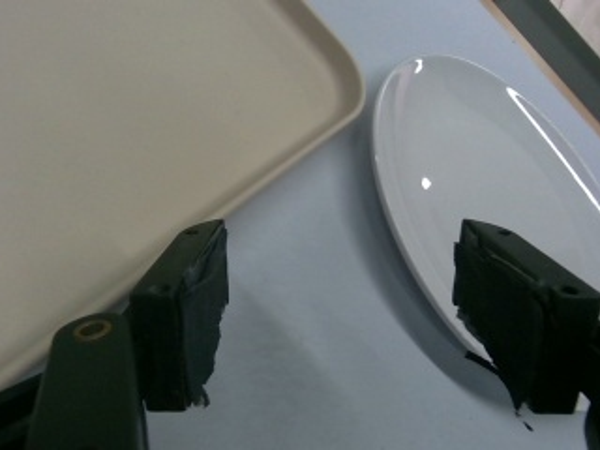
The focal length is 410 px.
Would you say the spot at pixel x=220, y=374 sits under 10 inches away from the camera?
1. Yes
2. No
1
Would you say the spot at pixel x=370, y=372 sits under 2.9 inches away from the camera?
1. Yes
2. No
2
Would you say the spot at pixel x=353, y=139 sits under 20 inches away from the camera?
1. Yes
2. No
1
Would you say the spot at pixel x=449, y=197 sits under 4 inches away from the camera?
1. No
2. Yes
1
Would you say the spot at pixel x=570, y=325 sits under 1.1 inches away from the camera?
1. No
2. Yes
1
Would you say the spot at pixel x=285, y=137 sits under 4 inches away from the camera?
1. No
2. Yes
1
